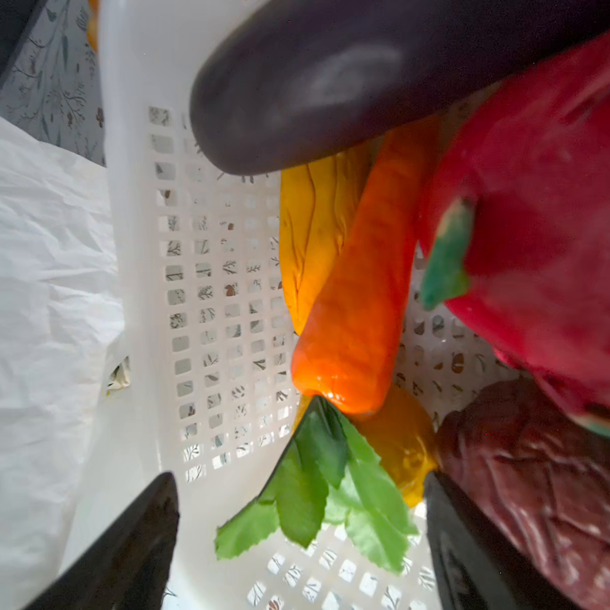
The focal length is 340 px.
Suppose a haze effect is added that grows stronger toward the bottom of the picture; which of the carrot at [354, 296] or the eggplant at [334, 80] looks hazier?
the carrot

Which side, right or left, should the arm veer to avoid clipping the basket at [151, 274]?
right

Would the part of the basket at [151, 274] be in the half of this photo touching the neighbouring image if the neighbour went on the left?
yes

